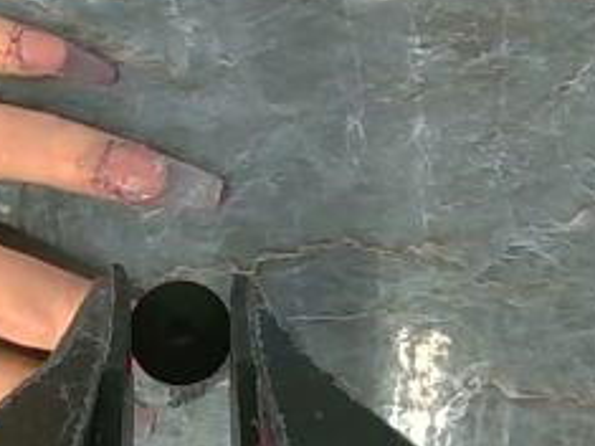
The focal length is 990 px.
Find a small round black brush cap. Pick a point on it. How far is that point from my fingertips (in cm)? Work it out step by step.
Where the fingertips would meet: pixel (187, 305), depth ≈ 14.9 cm
Small round black brush cap: pixel (181, 323), depth ≈ 13.3 cm
Ahead = object depth - fingertip depth = 13.3 - 14.9 = -1.6 cm
Right of the fingertips ≈ -0.1 cm
Down from the fingertips ≈ 0.0 cm
Straight-line distance = sqrt(ahead^2 + right^2 + down^2) = sqrt((-1.6)^2 + (-0.1)^2 + 0.0^2) = 1.6 cm
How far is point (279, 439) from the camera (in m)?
0.088
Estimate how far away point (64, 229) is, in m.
0.196
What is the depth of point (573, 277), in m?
0.185
